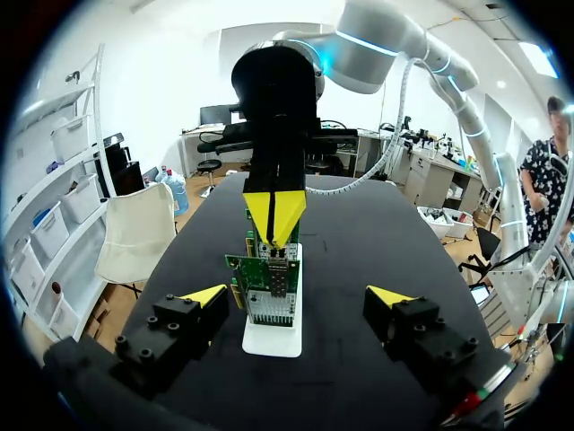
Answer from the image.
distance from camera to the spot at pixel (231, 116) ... 2.643 meters
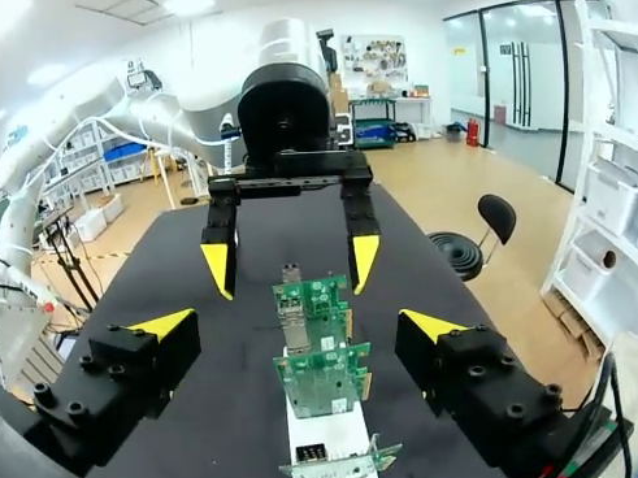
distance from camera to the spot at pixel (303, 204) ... 0.706 meters
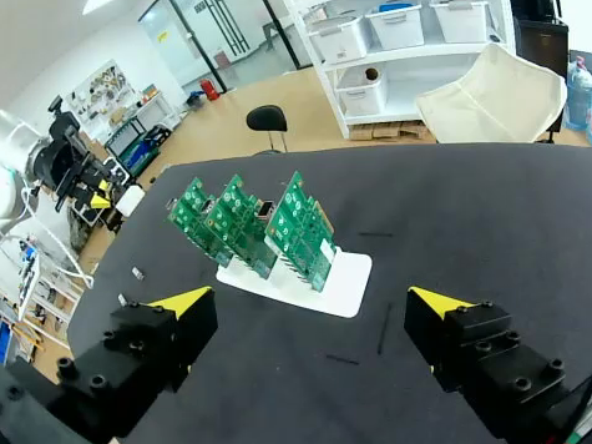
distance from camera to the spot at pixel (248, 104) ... 3.030 meters
